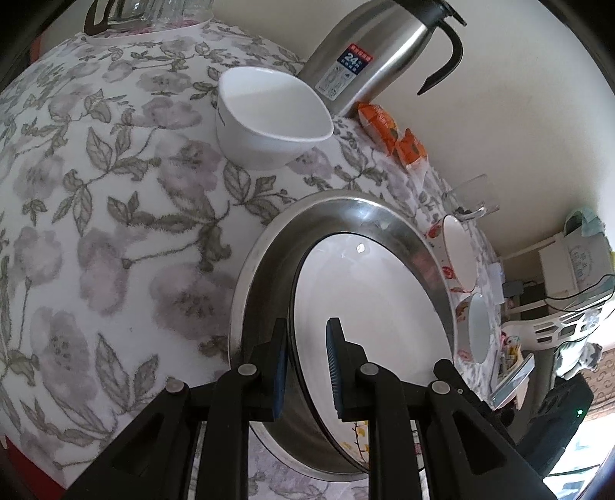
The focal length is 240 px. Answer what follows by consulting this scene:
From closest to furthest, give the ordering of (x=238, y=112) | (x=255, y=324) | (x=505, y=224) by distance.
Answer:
(x=255, y=324), (x=238, y=112), (x=505, y=224)

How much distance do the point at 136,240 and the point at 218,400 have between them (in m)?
0.143

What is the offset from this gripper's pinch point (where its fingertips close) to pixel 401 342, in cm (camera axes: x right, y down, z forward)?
(7.6, 2.7, 3.9)

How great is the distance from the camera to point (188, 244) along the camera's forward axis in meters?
0.165

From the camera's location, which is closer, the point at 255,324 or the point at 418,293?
the point at 255,324

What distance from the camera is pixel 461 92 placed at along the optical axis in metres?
0.309

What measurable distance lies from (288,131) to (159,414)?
273 mm

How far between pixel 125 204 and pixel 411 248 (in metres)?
0.257

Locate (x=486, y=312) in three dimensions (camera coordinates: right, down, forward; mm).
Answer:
(311, 82, 317)

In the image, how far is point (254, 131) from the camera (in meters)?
0.150

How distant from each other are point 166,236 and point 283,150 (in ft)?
0.384

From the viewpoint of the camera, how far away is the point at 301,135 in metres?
0.219

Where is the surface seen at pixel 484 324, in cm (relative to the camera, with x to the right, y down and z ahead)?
(30.9, 10.4, 31.5)

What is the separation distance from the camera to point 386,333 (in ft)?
0.545

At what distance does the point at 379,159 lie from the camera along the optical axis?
1.096ft

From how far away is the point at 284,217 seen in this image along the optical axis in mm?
141

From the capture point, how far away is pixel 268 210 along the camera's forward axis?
0.685 feet

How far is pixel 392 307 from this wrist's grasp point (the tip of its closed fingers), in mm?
82

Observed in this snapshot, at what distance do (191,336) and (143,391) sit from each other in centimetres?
5.9

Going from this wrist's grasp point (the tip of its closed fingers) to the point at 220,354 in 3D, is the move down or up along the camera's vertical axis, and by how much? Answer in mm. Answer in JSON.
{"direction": "down", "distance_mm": 31}

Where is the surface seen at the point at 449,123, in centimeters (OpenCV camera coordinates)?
(31.7, -31.3, 38.4)

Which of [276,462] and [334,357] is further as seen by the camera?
[276,462]

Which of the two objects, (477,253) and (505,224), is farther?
(505,224)

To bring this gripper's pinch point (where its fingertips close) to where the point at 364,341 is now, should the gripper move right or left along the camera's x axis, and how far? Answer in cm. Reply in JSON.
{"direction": "right", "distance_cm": 4.0}

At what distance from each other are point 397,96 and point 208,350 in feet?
1.776

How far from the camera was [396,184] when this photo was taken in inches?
13.21

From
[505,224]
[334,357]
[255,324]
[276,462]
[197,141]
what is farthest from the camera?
[505,224]
